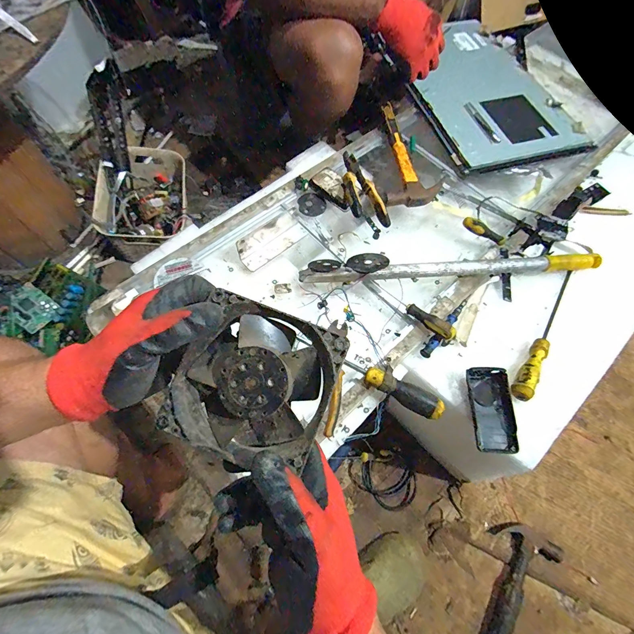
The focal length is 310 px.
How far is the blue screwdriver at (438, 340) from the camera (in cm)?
54.1
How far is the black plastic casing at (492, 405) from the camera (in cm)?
46.5
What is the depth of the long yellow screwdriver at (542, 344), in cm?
51.8
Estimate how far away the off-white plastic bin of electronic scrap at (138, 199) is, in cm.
82.6
